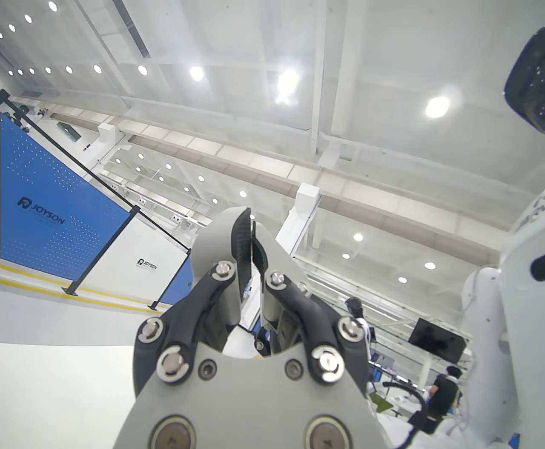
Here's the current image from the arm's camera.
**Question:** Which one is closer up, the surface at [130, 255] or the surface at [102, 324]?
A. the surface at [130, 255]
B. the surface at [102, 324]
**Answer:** B

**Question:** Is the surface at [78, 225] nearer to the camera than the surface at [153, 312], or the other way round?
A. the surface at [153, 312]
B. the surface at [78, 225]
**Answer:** B

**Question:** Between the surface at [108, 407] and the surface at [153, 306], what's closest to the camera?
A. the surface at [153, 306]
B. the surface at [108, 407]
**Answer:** B

